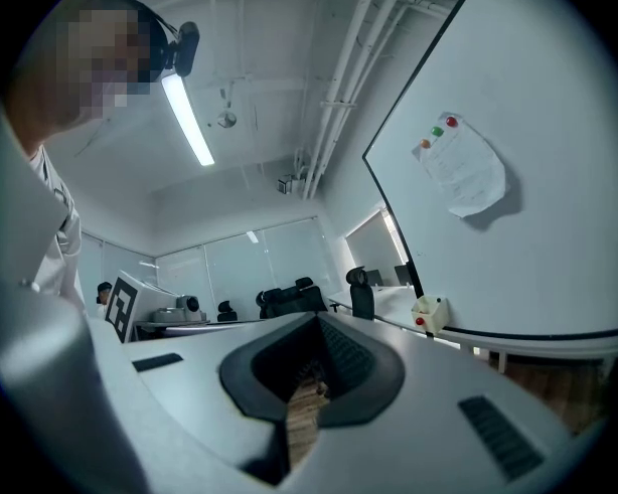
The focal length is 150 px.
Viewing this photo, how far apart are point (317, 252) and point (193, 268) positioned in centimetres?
237.9

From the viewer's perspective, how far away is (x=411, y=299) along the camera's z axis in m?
1.11

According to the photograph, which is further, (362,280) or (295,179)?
(295,179)

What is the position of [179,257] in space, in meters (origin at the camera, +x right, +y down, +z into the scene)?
(-2.508, 0.216, 2.464)

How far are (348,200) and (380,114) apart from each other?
1328 millimetres

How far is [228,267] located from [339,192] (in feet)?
7.82

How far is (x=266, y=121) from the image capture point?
6.480 feet

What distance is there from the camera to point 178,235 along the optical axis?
2.53m

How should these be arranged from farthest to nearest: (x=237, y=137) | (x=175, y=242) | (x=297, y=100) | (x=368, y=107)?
(x=175, y=242)
(x=237, y=137)
(x=297, y=100)
(x=368, y=107)

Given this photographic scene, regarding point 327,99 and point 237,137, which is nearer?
point 327,99

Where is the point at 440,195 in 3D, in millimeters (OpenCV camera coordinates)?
(421, -162, 377)

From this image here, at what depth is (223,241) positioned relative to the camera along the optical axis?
2.67 meters

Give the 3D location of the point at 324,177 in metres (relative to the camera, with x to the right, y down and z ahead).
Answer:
(0.313, -1.420, 2.915)

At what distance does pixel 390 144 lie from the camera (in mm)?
498

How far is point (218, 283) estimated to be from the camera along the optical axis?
8.176ft

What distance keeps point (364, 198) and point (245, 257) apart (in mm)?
2226

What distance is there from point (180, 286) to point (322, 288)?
2682mm

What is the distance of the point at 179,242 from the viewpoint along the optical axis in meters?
2.51

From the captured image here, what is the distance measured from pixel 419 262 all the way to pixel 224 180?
11.834ft

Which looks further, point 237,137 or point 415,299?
point 237,137

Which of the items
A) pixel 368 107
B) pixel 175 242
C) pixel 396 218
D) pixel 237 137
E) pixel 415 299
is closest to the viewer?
pixel 396 218

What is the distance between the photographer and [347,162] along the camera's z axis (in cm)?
200.2

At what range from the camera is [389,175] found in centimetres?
56.8
